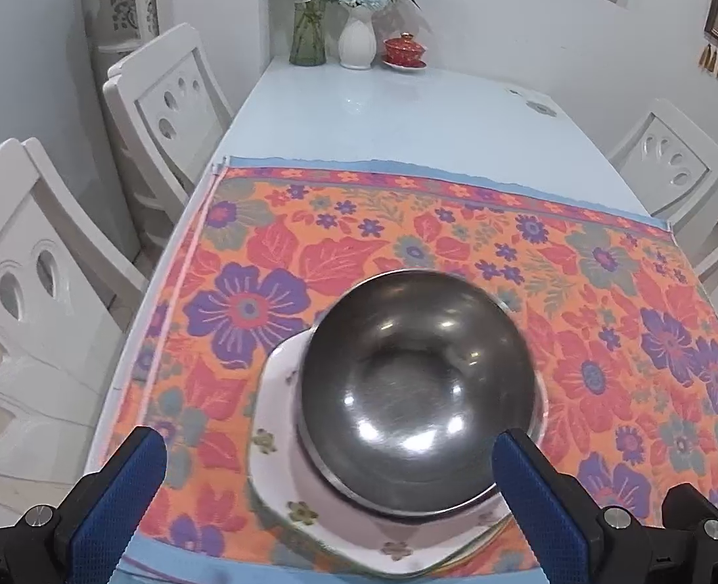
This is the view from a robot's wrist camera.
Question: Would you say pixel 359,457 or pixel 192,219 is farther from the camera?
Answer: Pixel 192,219 is farther.

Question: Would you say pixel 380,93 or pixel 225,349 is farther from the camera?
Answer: Pixel 380,93 is farther.

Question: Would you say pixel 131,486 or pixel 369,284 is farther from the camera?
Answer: Pixel 369,284 is farther.

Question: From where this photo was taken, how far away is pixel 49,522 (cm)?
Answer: 5.4 cm or so.

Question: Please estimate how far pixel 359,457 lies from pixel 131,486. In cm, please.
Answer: My estimate is 11.8 cm.

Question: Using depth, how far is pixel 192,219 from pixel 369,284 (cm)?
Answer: Roughly 31.8 cm.

